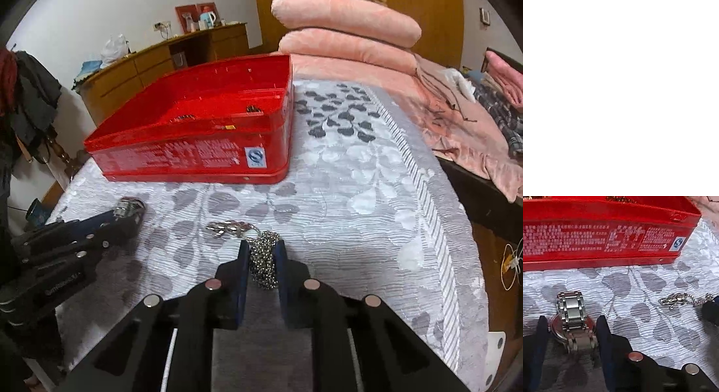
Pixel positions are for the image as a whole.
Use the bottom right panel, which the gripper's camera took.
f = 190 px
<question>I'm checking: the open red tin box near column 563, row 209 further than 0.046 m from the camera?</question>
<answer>Yes</answer>
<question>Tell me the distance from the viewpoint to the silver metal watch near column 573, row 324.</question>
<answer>The z-distance from the camera to the silver metal watch near column 573, row 324 is 0.116 m.</answer>
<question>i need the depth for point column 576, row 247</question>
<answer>Point column 576, row 247 has a depth from the camera of 0.144 m.</answer>
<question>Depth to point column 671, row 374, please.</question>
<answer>Looking through the camera, point column 671, row 374 is about 0.080 m away.</answer>
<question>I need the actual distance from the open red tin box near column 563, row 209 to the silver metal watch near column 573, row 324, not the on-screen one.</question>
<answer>The 3D distance between the open red tin box near column 563, row 209 and the silver metal watch near column 573, row 324 comes to 0.075 m.</answer>
